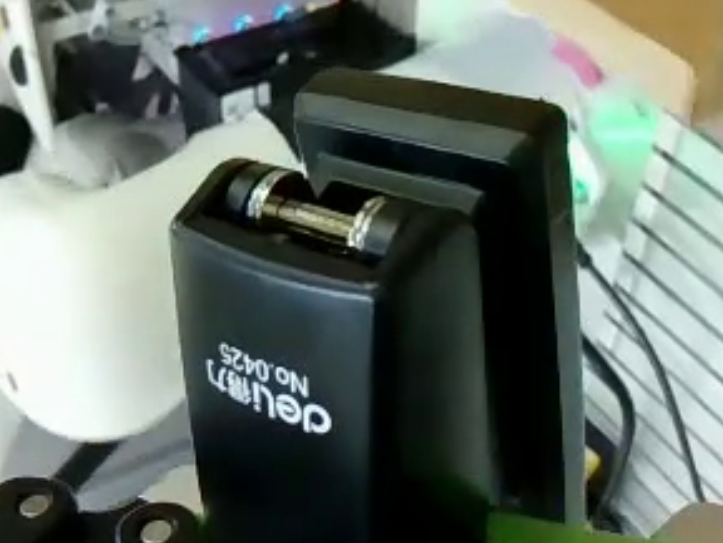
1. the point at x=119, y=104 vs the point at x=84, y=400, which is further away
point at x=119, y=104
2. I want to know how far the point at x=666, y=257 is from the camera. Measure in cm. Digits only.
56.9
3. How much further from the camera does the point at x=618, y=237 appear to be than the point at x=360, y=438 (cm)? Digits only.
49.7
4. I need to know which is nearer the camera, the point at x=417, y=333 or the point at x=694, y=360.
point at x=417, y=333
5. Between the point at x=84, y=400 and the point at x=417, y=333, what's the distance (cm)? Digits only.
37.2
